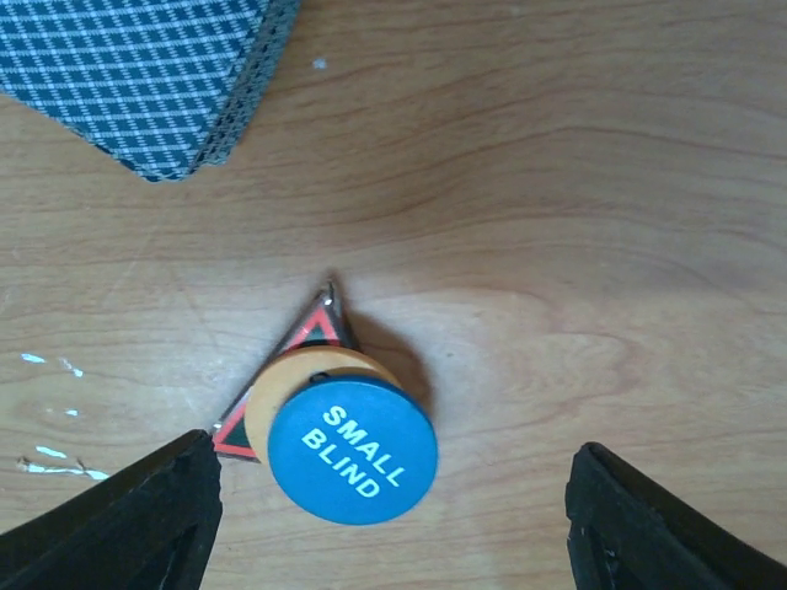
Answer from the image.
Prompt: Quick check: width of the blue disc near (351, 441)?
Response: 47 millimetres.

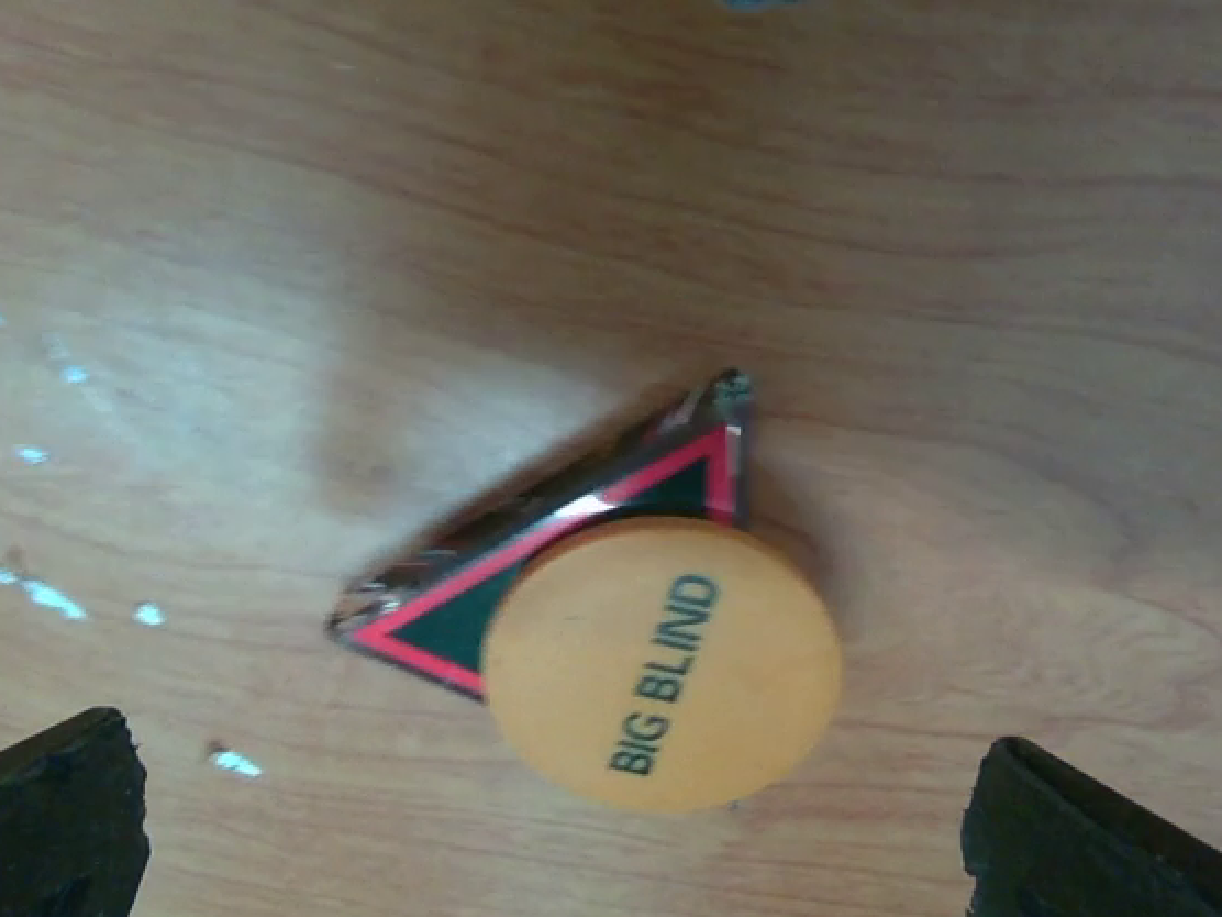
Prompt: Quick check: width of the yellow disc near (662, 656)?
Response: 47 millimetres.

